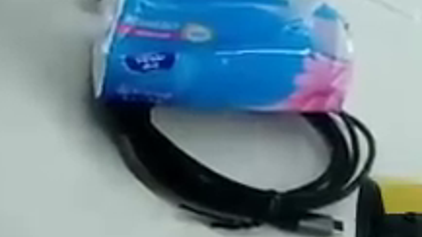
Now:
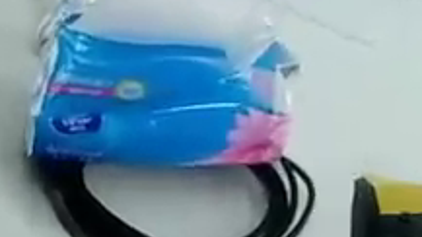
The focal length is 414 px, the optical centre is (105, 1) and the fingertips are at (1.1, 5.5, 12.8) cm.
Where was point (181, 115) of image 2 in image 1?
[249, 57]
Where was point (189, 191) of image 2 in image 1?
[250, 137]
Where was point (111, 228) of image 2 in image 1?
[182, 170]
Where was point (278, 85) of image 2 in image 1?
[340, 34]
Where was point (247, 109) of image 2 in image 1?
[314, 54]
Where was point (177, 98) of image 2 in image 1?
[242, 42]
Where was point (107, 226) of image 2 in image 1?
[178, 168]
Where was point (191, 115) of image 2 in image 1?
[257, 58]
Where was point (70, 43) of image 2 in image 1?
out of view
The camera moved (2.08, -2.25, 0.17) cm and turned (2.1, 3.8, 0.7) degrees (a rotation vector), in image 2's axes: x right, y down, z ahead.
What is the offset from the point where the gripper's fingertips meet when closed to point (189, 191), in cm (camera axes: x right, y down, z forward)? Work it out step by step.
Same point in image 1: (250, 137)
Lens distortion: too large to triangulate
Estimated depth ≈ 20.5 cm
Right of the camera ≈ 4.5 cm
Down from the camera ≈ 10.3 cm
Offset = (right, down, depth) − fingertips = (4.5, 10.3, 20.5) − (1.1, 5.5, 12.8) = (3.4, 4.8, 7.7) cm
Is that point where the fingertips would close? no
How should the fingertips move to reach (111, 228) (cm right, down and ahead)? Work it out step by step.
Same point in image 1: (182, 170)
Lens distortion: too large to triangulate
Estimated depth ≈ 16.8 cm
Right of the camera ≈ 0.3 cm
Down from the camera ≈ 10.3 cm
Offset = (right, down, depth) − fingertips = (0.3, 10.3, 16.8) − (1.1, 5.5, 12.8) = (-0.8, 4.8, 4.0) cm
Is that point where the fingertips would close? no
